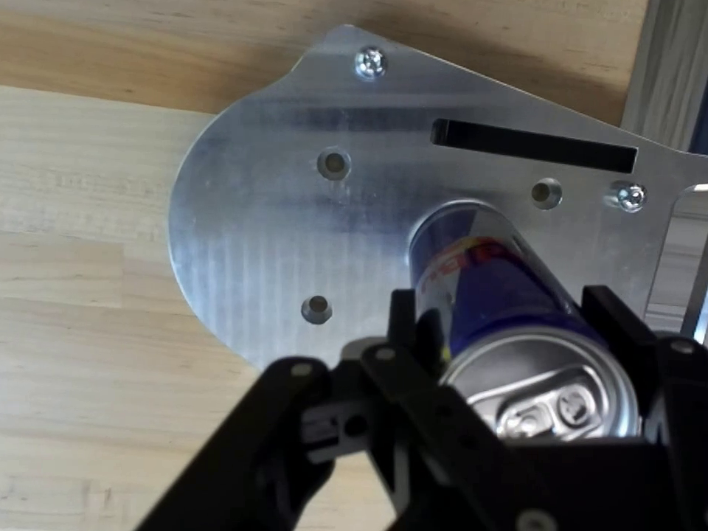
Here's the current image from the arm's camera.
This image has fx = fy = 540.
Question: Distance of the plate seen at (257, 243) from the lens?
(a) 21 inches (b) 44 inches (c) 94 inches (d) 10 inches
Answer: d

Question: Give me the range from the camera to the surface at (535, 409).
(a) 8 inches (b) 5 inches (c) 15 inches
Answer: b

Question: Does the surface at (117, 400) lie farther from the camera than the surface at (425, 111)?
(a) No (b) Yes
Answer: b

Question: What depth would a depth sensor at the camera report for the surface at (695, 310)?
(a) 6 inches (b) 10 inches
Answer: b

Question: Guess how far the surface at (290, 26) is from the lens.
(a) 20 inches (b) 10 inches
Answer: b

Question: I'd like the distance from the camera to the surface at (189, 99).
(a) 10 inches (b) 19 inches
Answer: a

Question: how far between the plate seen at (257, 243) and the surface at (189, 99)
(a) 3 inches (b) 5 inches
Answer: a

